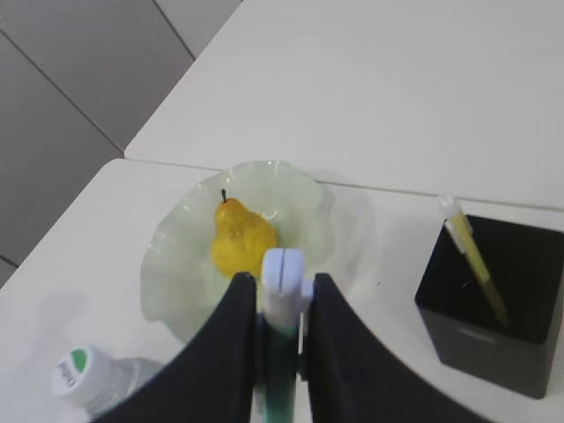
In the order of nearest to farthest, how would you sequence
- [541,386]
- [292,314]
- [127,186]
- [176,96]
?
1. [292,314]
2. [541,386]
3. [127,186]
4. [176,96]

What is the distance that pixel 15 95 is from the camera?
1103 mm

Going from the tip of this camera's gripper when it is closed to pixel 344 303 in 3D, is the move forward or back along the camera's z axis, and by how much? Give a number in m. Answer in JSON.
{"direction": "back", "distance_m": 0.024}

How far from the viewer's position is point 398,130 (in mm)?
534

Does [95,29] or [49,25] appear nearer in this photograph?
[49,25]

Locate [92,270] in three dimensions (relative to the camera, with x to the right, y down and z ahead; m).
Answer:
(-0.276, 0.110, 0.628)

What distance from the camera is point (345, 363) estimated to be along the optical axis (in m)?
0.075

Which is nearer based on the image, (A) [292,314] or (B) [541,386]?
(A) [292,314]

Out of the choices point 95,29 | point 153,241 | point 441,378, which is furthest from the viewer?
point 95,29

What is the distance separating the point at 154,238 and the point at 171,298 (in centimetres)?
7.8

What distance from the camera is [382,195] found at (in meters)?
0.482

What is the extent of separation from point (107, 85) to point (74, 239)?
75.0 cm

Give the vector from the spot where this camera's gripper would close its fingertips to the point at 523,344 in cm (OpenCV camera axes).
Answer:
(13.5, 5.8, 12.2)

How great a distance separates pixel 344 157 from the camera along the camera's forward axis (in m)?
0.547

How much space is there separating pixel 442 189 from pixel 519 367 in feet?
0.704

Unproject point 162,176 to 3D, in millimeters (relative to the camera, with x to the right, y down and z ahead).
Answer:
(-196, -29, 701)

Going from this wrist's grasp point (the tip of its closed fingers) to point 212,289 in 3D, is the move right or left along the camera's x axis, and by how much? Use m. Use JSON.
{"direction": "left", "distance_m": 0.080}

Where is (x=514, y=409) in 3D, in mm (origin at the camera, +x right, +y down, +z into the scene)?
(164, 152, 309)

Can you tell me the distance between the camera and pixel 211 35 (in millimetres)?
1388

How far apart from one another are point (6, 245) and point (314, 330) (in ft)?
4.122

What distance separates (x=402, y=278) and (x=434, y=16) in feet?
1.430

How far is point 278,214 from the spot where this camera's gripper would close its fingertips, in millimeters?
397

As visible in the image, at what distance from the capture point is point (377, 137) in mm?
543

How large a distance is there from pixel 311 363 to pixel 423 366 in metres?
0.290

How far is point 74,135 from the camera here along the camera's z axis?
1.239 m

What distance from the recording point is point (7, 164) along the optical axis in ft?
3.613

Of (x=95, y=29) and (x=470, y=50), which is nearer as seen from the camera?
(x=470, y=50)
